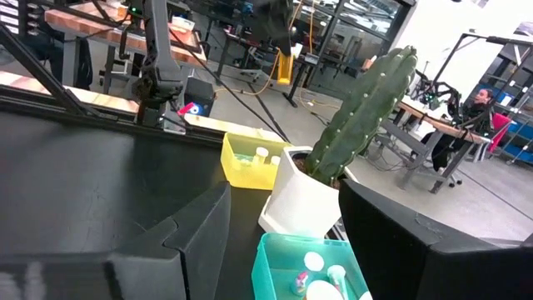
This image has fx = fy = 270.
The remaining forward travel before the fingers are even with the white cap seen at <313, 261> is 0.189 metres.
In the photo, the white cap seen at <313, 261> is found to the right of the gripper.
To aim directly at the white cap seen at <313, 261>, the end effector must shift, in its own camera frame, down.
